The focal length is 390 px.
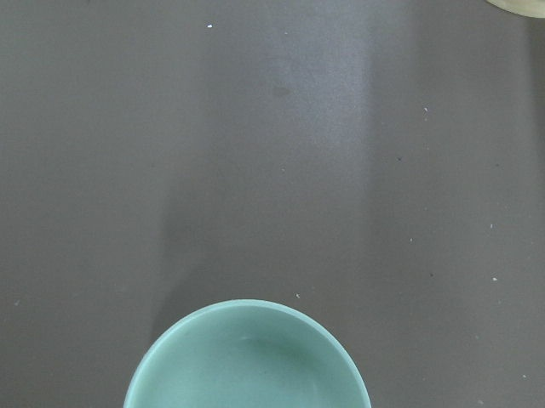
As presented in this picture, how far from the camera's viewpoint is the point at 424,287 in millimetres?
273

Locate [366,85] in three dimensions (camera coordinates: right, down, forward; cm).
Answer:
(7.1, -9.0, 30.2)

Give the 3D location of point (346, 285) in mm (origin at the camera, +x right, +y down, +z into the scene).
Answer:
(51, 58, 276)

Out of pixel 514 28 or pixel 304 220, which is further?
pixel 514 28

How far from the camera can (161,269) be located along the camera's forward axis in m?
0.283

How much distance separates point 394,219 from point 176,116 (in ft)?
0.594

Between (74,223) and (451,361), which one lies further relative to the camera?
(74,223)

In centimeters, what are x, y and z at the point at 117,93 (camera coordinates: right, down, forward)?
(-12.2, -8.6, 31.0)

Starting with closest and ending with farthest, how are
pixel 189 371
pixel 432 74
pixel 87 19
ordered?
pixel 189 371 < pixel 432 74 < pixel 87 19

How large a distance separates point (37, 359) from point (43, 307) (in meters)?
0.035

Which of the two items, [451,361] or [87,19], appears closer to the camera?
[451,361]

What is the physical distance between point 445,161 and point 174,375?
23.8 centimetres

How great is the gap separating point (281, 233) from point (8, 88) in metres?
0.248

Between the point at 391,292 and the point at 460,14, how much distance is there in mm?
224

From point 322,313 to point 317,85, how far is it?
0.171 meters

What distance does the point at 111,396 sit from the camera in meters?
0.268

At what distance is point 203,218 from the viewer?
0.948ft

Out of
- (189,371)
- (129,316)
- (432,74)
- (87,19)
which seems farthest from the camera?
(87,19)

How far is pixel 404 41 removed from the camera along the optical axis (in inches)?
12.11

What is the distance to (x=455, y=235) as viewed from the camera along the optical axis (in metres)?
0.279

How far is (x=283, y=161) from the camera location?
11.58 inches

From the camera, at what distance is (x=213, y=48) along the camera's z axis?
0.314 metres

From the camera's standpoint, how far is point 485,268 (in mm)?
274
